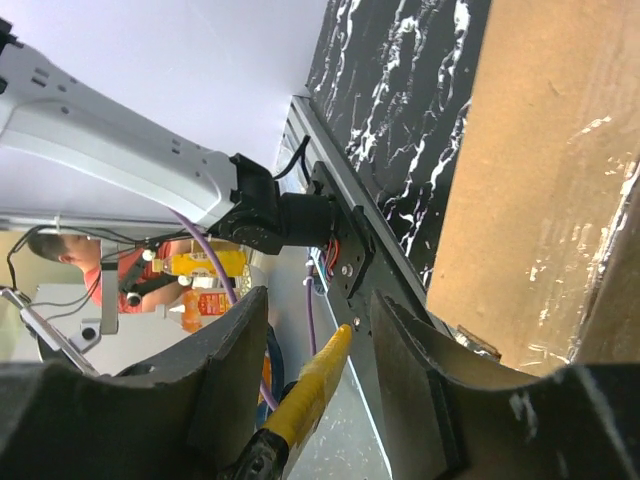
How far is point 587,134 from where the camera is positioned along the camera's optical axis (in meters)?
0.145

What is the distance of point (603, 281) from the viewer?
13.9 centimetres

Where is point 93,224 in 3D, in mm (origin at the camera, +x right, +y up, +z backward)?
(-420, 36, -708)

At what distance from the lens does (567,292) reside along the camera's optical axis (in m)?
0.149

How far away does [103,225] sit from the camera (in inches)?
28.07

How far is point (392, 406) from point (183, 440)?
0.063 m

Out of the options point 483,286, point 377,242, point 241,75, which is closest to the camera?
point 483,286

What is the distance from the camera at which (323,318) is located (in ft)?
1.647

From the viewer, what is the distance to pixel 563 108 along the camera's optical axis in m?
0.155

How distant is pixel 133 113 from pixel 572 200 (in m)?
0.338

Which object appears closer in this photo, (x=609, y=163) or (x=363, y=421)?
(x=609, y=163)

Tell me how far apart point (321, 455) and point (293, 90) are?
0.570 meters

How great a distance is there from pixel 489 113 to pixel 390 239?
0.193 meters

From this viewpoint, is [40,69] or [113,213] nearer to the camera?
[40,69]

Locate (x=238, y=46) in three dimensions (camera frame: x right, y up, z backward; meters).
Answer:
(-0.135, 0.312, -0.614)

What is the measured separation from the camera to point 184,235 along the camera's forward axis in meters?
0.779

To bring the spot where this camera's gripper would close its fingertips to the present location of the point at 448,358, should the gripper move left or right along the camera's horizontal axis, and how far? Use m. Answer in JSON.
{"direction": "right", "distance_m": 0.027}

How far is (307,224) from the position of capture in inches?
17.35

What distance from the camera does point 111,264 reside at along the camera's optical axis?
766 mm

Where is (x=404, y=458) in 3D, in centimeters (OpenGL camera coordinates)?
(1.9, -5.1, -9.2)

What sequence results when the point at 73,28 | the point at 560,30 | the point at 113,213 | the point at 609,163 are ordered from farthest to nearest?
the point at 113,213 > the point at 73,28 > the point at 560,30 > the point at 609,163

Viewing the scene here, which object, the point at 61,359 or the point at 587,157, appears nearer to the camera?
the point at 587,157

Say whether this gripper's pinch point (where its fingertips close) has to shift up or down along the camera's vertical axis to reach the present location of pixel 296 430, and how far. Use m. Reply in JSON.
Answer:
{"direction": "down", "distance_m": 0.029}

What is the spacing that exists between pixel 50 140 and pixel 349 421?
14.94 inches

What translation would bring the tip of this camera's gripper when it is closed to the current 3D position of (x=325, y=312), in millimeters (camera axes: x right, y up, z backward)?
(4, -67, -347)

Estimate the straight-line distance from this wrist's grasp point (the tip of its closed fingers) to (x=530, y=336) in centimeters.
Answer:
9.2

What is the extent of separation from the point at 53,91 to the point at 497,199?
0.319m
